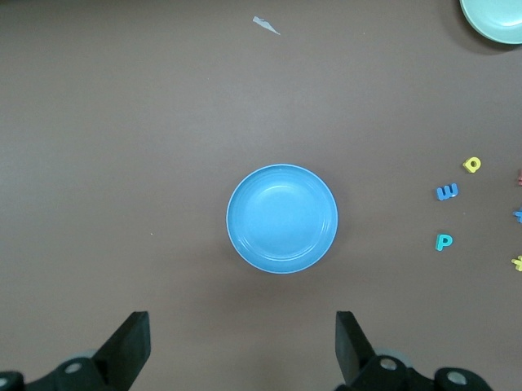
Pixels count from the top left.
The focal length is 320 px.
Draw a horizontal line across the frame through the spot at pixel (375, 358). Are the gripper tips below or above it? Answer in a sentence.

In the frame, the gripper tips are above the spot at pixel (375, 358).

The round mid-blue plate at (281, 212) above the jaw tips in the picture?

Yes.

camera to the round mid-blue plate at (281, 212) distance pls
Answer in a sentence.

From where the picture was taken, the round mid-blue plate at (281, 212) is about 22.7 in away.

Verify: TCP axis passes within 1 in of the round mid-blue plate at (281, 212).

no

